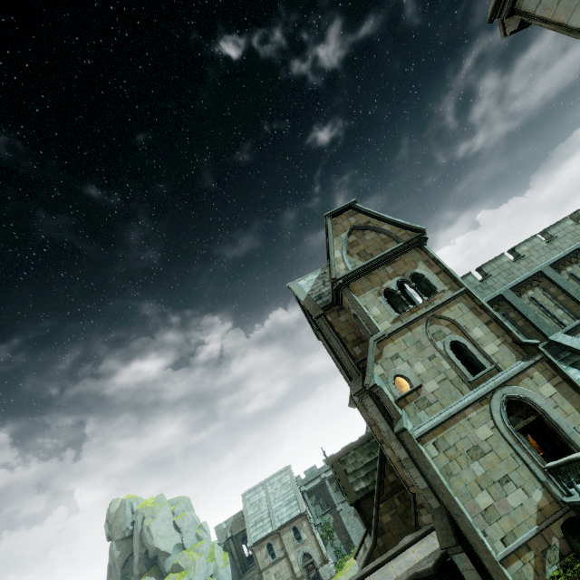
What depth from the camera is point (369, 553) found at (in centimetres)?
1878

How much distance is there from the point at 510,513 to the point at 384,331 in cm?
846

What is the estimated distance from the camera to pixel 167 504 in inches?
1764

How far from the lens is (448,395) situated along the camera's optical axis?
13750mm

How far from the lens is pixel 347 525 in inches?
1650

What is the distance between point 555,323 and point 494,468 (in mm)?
10264

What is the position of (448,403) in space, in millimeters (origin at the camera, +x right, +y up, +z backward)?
(7409, -5328, -13586)

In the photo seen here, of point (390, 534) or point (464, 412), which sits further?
point (390, 534)

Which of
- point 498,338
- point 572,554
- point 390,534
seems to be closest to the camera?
point 572,554

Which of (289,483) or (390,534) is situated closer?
(390,534)

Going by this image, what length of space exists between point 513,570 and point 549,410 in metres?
6.28

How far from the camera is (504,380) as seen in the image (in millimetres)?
13414

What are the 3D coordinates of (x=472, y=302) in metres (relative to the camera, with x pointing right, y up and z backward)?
(9.94, -0.67, -15.79)

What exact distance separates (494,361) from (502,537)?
7003 mm

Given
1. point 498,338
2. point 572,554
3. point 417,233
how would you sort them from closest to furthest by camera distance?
point 572,554
point 498,338
point 417,233

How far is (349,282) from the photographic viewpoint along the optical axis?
1733 cm

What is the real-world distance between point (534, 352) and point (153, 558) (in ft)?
174

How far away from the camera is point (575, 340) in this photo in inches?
615

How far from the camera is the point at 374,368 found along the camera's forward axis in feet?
48.6

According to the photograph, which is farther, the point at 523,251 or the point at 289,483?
the point at 289,483

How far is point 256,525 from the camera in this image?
41.0 metres

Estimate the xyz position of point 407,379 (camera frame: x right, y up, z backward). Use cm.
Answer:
(583, -443, -1440)

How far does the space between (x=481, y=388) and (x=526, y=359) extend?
273 cm
